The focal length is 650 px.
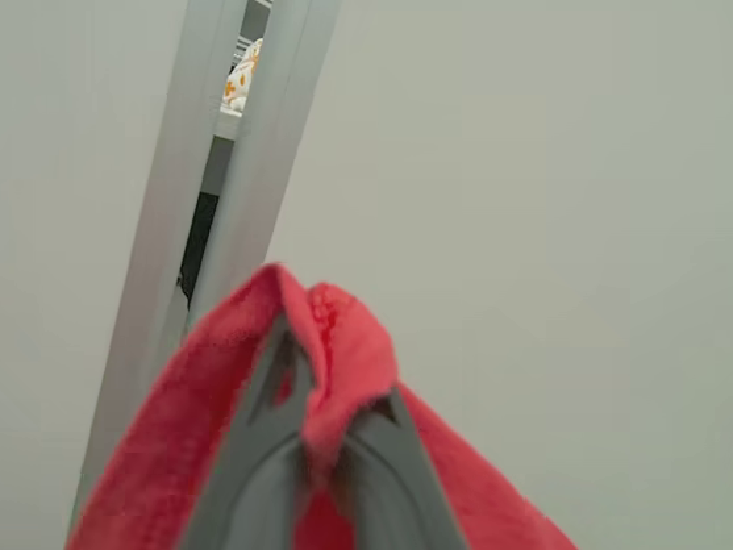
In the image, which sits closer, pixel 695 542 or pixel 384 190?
pixel 384 190

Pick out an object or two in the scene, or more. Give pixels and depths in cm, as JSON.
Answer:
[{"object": "metal post", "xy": [294, 71], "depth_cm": 38.2}]

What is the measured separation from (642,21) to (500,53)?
0.127 meters

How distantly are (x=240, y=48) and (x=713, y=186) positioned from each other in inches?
17.15

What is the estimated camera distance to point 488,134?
0.461m

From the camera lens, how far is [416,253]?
46.4cm

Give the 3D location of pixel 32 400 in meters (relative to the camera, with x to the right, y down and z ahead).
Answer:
(-0.203, 0.077, 0.370)

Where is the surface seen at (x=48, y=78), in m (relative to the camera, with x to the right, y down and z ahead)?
(-0.166, -0.104, 0.323)

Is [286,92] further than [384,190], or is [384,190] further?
[384,190]

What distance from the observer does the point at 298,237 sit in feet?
1.366

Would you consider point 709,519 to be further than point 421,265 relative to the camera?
Yes

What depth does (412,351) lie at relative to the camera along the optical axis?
491 millimetres

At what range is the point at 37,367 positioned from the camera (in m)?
0.365

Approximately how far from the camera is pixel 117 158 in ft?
1.153

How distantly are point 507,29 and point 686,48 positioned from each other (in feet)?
0.562

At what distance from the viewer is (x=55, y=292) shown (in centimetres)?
35.7

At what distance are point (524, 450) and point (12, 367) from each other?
0.428m

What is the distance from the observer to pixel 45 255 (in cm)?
34.9
